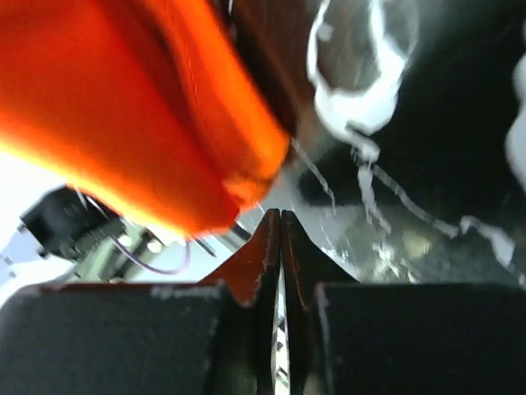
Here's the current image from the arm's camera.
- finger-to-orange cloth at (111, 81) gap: 8.3 centimeters
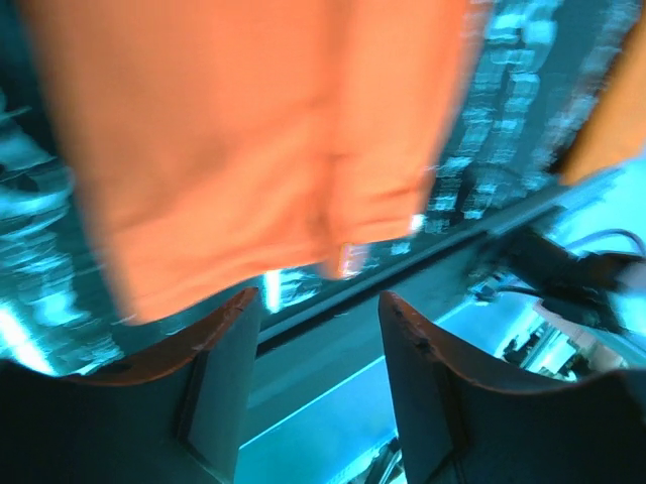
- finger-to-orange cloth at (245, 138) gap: 8.1 centimeters
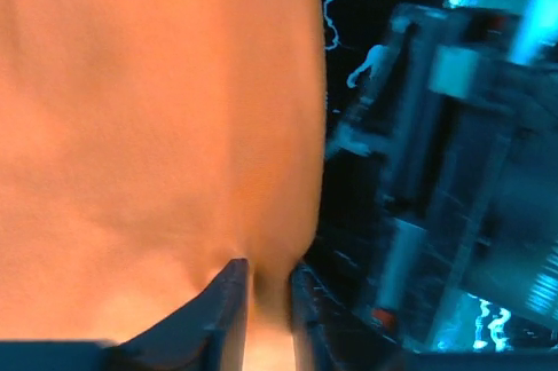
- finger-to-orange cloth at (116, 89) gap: 8.1 centimeters
